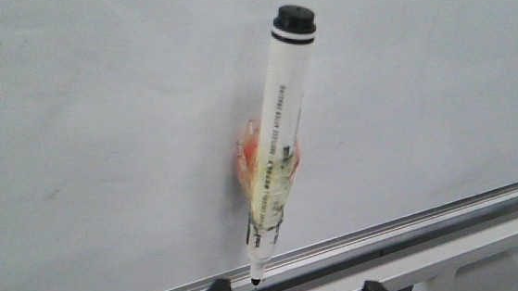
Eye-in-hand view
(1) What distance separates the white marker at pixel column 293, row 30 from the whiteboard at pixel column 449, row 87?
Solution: approx. 4.4 in
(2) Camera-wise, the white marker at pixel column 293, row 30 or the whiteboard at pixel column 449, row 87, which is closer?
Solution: the white marker
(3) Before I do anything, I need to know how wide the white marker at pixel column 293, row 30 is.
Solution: approx. 0.6 in
